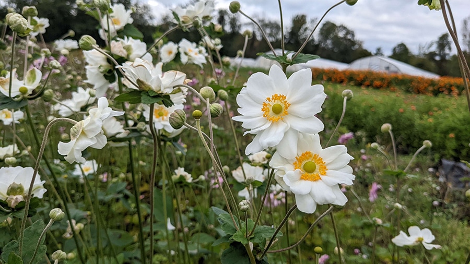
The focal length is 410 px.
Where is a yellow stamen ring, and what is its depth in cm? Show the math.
Pixel: (310, 166)
Edge pixels: (296, 156), (324, 175)
Apparent size = sqrt((324 - 296)**2 + (175 - 156)**2) = 34 px
True size ~ 2.5 cm
Depth = focal length * true size / apparent size = 410 * 2.5 / 34 = 30.1 cm
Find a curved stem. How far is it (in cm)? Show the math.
Pixel: (34, 178)
Edge pixels: (18, 254), (57, 118)
Apparent size = sqrt((57 - 18)**2 + (254 - 118)**2) = 141 px
True size ~ 10.2 cm
Depth = focal length * true size / apparent size = 410 * 10.2 / 141 = 29.7 cm
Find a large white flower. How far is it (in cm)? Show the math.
Pixel: (279, 109)
Edge pixels: (245, 150), (310, 81)
Apparent size = sqrt((310 - 245)**2 + (150 - 81)**2) = 95 px
True size ~ 7.2 cm
Depth = focal length * true size / apparent size = 410 * 7.2 / 95 = 31.1 cm
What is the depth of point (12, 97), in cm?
41.3
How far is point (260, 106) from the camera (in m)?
0.318
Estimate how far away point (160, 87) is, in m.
0.360
